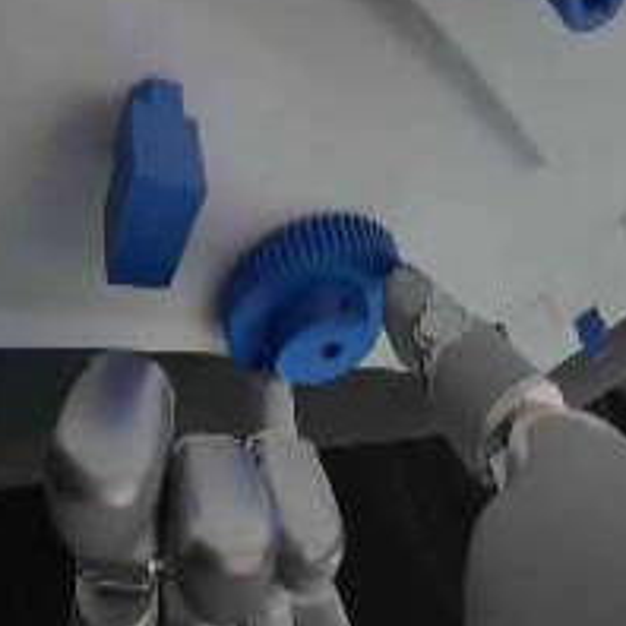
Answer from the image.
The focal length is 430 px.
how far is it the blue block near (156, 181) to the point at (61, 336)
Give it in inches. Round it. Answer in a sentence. I'd say 3 inches.
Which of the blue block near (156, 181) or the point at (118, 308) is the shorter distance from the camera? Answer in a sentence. That's the blue block near (156, 181).
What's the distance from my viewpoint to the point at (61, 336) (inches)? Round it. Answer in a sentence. The camera is 5 inches from the point at (61, 336).
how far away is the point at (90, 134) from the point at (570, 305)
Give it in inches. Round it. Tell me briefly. 10 inches
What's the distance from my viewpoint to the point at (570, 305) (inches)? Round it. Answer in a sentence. The point at (570, 305) sits about 9 inches away.
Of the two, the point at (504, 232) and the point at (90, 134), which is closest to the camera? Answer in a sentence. It's the point at (90, 134).
